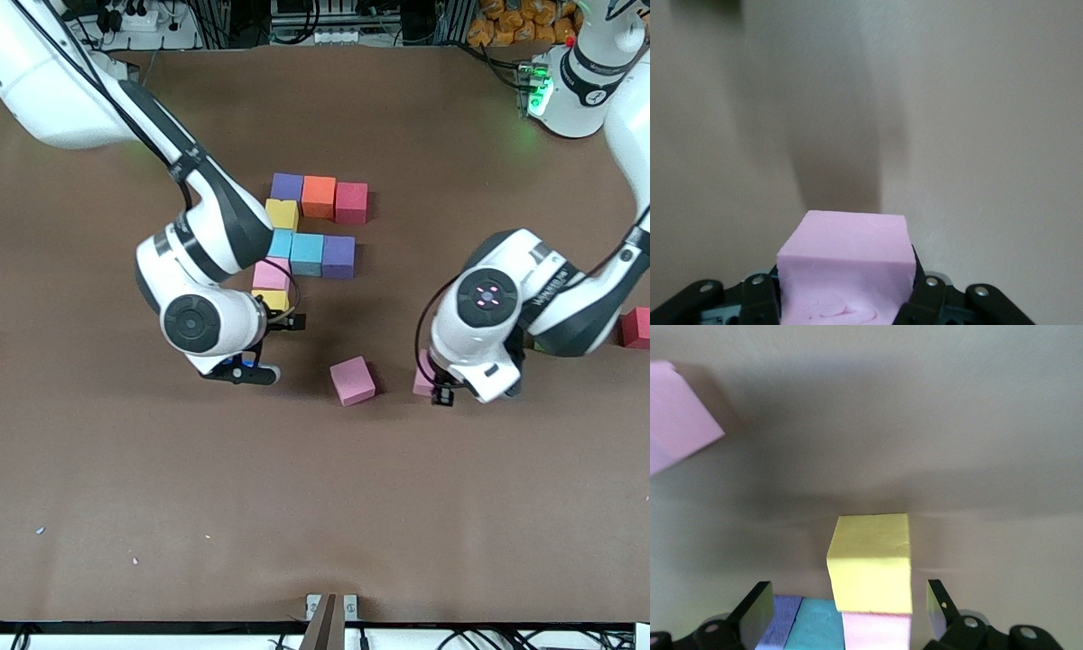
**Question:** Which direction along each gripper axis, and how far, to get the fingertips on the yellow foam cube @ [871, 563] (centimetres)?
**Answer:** Approximately 1 cm right, 0 cm up and 2 cm forward.

